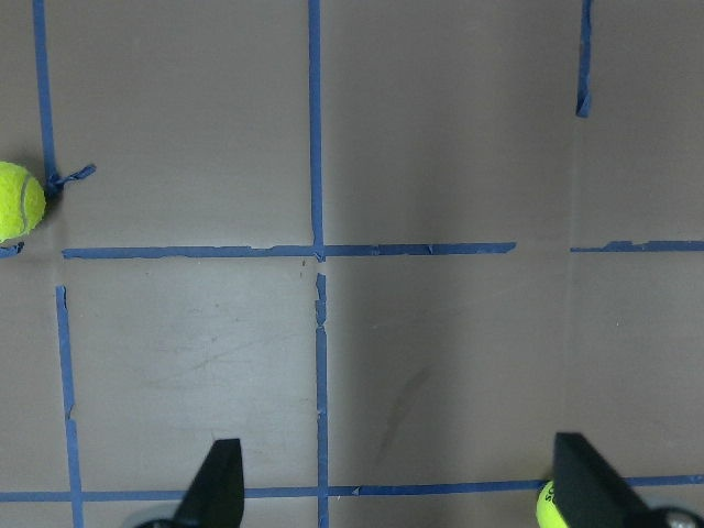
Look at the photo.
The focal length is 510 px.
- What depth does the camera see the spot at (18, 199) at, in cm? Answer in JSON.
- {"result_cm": 42.2}
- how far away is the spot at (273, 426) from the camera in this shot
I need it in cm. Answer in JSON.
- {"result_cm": 50.0}
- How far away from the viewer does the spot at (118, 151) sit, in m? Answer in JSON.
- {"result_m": 0.464}
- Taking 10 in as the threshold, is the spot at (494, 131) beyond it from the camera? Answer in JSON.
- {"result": true}
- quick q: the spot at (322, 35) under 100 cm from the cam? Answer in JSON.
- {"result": true}
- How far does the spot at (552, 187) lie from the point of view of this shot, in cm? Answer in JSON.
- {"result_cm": 47.8}
